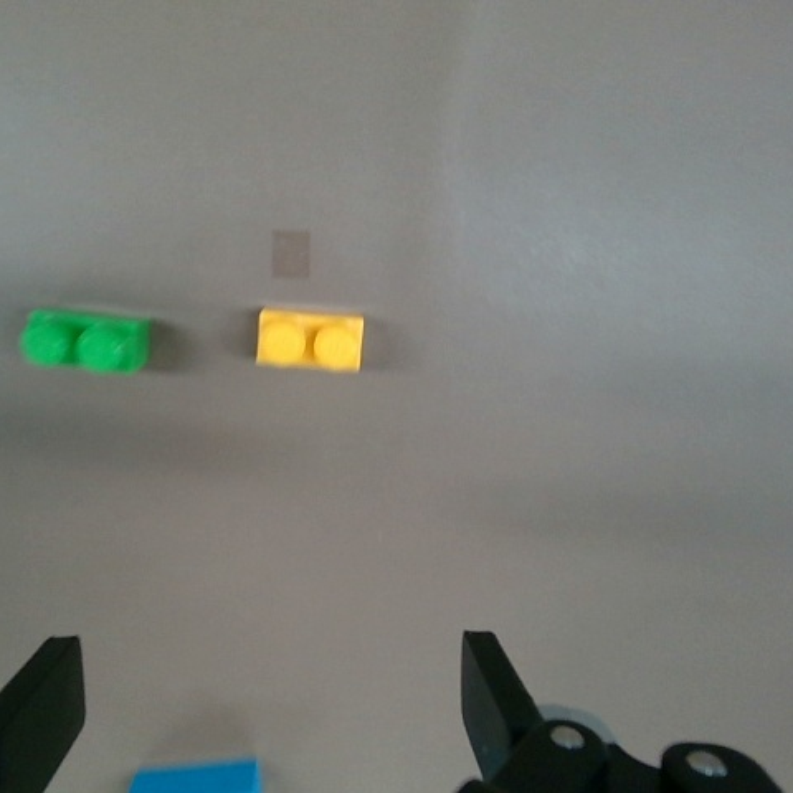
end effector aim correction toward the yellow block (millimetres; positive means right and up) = [2, 81]
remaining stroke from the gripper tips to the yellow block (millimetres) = 216
